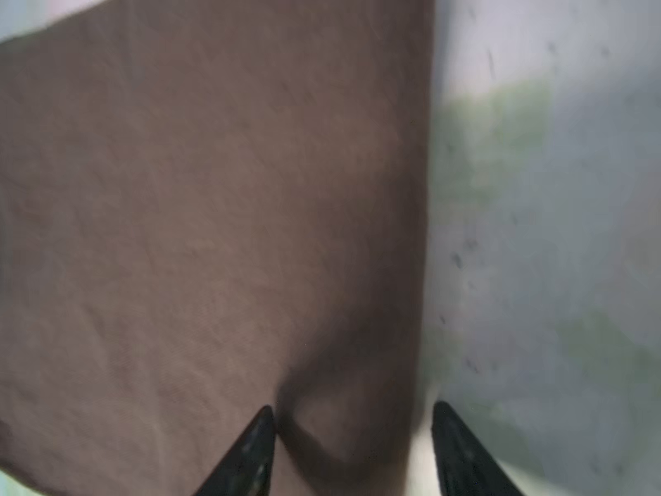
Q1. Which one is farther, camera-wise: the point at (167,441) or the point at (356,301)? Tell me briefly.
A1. The point at (167,441).

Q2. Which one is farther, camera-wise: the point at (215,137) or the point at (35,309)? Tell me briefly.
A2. The point at (35,309).

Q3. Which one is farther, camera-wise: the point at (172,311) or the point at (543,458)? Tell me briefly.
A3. The point at (172,311).

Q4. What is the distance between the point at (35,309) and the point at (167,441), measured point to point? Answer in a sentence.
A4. They're about 87 mm apart.

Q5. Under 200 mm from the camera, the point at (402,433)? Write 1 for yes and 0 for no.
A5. 1

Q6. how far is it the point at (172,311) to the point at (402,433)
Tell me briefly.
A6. Somewhere around 96 mm.

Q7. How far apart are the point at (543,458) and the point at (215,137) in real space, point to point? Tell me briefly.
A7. roughly 142 mm

